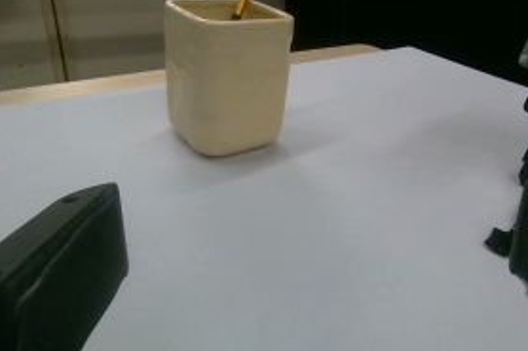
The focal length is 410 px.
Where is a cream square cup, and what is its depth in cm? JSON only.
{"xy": [225, 52], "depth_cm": 28.1}
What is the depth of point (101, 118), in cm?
37.4
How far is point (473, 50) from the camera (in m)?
1.176
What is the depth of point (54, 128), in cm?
34.9
